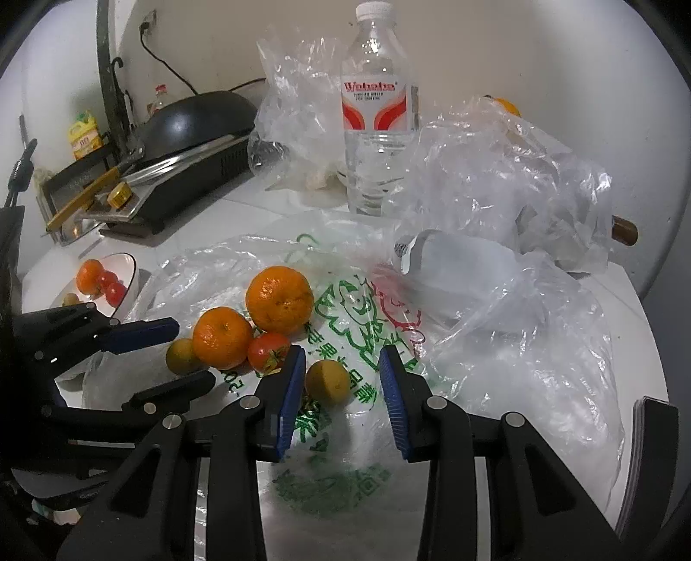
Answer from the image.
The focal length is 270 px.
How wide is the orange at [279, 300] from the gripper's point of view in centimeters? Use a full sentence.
A grasp on the orange at [279, 300] requires a jaw opening of about 4 cm.
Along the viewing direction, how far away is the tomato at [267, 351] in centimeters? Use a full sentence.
The range from the camera to the tomato at [267, 351] is 14 cm.
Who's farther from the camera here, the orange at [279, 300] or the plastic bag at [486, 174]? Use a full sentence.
Comparing the orange at [279, 300] with the plastic bag at [486, 174], the object at greater depth is the orange.
